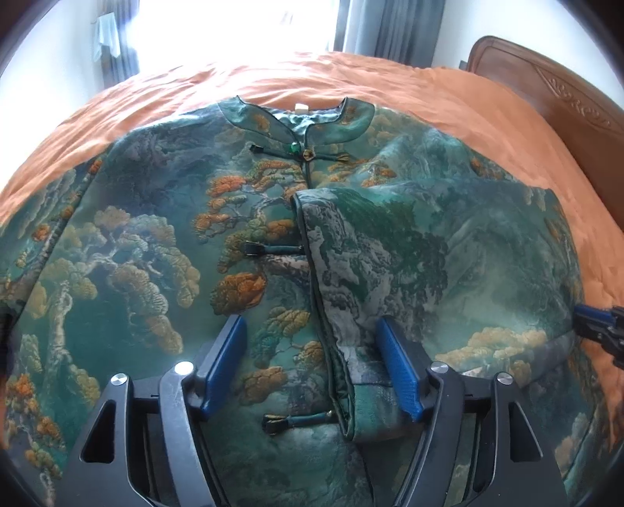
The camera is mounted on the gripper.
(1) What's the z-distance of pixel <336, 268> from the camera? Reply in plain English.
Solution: Pixel <336, 268> sits about 104 mm away.
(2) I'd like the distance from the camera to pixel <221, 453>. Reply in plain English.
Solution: Close to 62 mm.
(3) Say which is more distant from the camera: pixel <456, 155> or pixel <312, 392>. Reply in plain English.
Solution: The farther one is pixel <456, 155>.
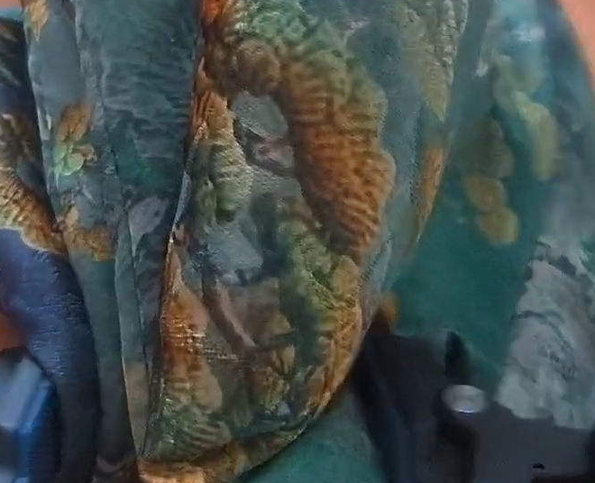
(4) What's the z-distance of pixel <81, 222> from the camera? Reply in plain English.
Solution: Pixel <81, 222> sits about 88 mm away.
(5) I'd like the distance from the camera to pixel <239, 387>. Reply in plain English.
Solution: Close to 75 mm.
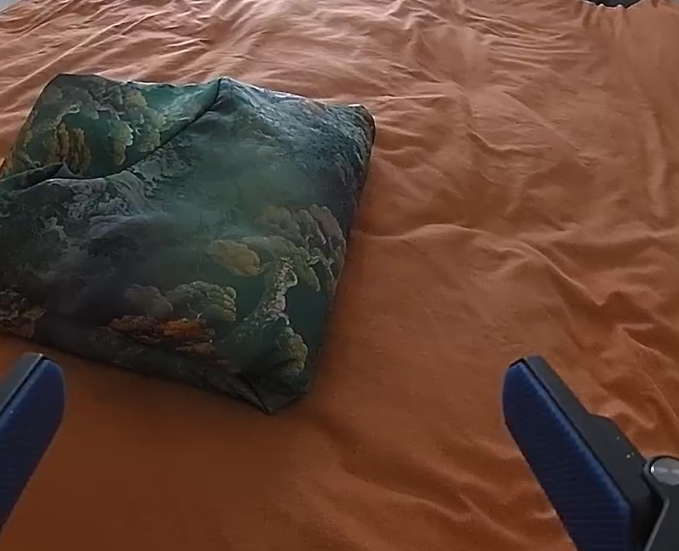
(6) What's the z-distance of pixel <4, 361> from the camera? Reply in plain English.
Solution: Pixel <4, 361> sits about 339 mm away.
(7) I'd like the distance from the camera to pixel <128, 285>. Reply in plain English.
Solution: Close to 310 mm.
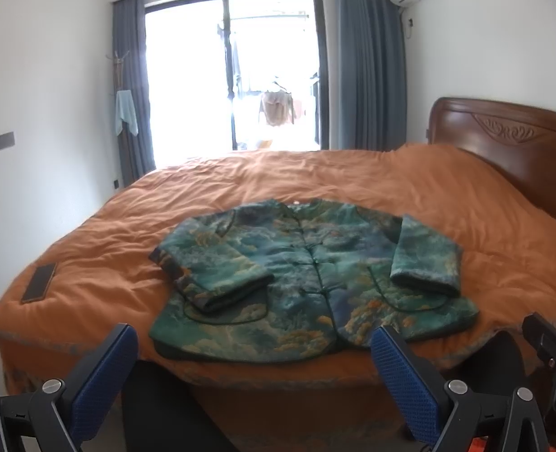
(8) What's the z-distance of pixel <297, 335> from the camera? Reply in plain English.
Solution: Pixel <297, 335> sits about 362 mm away.
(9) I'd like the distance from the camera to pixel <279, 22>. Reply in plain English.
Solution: Close to 2474 mm.
